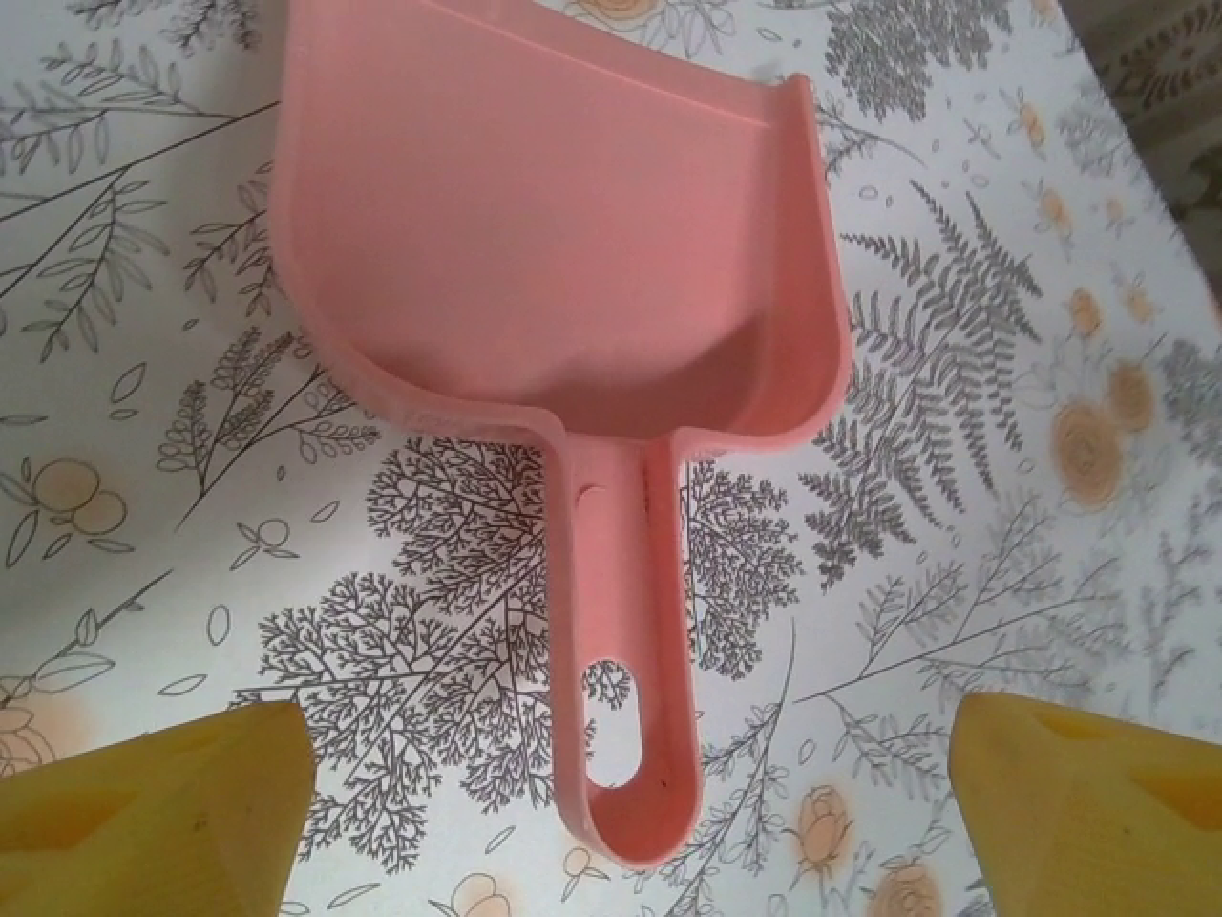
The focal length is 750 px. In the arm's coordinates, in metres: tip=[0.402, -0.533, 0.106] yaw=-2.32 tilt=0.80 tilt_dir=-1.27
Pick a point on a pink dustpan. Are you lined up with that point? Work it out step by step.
Pink dustpan: at (554, 230)
Spot straight below the gripper: (466, 690)
Error right in the picture: about 0.018 m
Error up in the picture: about 0.113 m
Picture right, in the arm's axes = (cos(yaw), sin(yaw)) = (cos(-2.32), sin(-2.32)) = (-0.681, -0.732)
Picture up, in the arm's axes = (-sin(yaw), cos(yaw)) = (0.732, -0.681)
Move = error right * picture right + error up * picture up = 0.018 * (-0.681, -0.732) + 0.113 * (0.732, -0.681) = (0.070, -0.090) m
Goal = tip + move = (0.402, -0.533) + (0.070, -0.090) = (0.472, -0.623) m
Distance to move = sqrt(0.070^2 + (-0.090)^2) = 0.114 m
Lined up (within 0.02 m)? 0.114 >= 0.02, so no
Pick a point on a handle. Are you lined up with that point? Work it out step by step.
Handle: at (621, 612)
Spot straight below the gripper: (466, 690)
Error right in the picture: about 0.023 m
Error up in the picture: about 0.016 m
Picture right, in the arm's axes = (cos(yaw), sin(yaw)) = (cos(-2.32), sin(-2.32)) = (-0.681, -0.732)
Picture up, in the arm's axes = (-sin(yaw), cos(yaw)) = (0.732, -0.681)
Move = error right * picture right + error up * picture up = 0.023 * (-0.681, -0.732) + 0.016 * (0.732, -0.681) = (-0.004, -0.028) m
Goal = tip + move = (0.402, -0.533) + (-0.004, -0.028) = (0.398, -0.561) m
Distance to move = sqrt((-0.004)^2 + (-0.028)^2) = 0.028 m
Lined up (within 0.02 m)? 0.028 >= 0.02, so no
